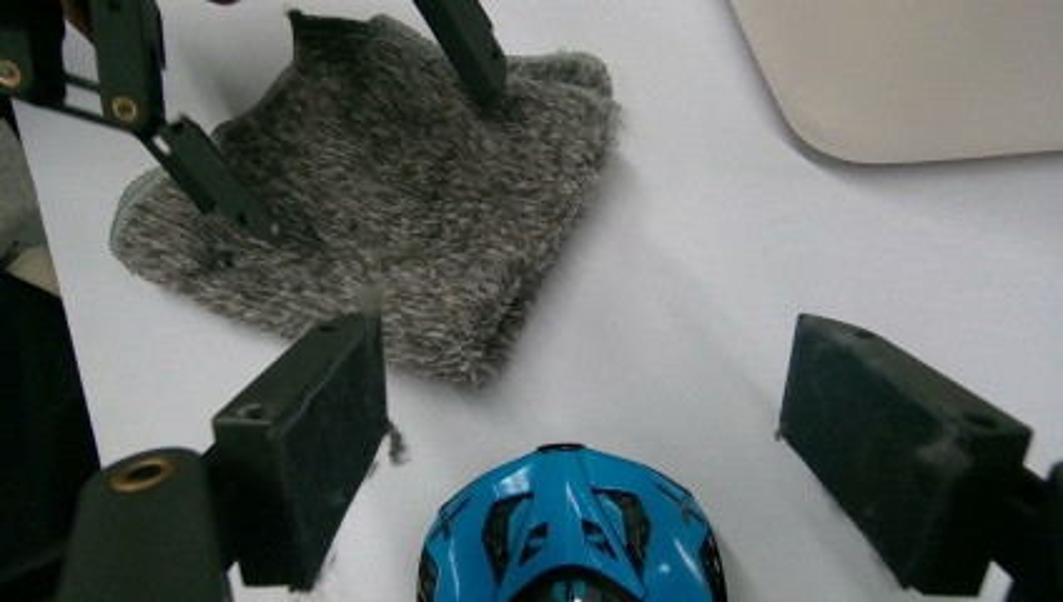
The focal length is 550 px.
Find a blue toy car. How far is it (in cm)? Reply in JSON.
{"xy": [572, 528], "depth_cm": 12.3}
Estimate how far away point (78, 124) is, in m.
0.26
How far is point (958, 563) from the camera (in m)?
0.07
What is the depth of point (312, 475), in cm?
7.1
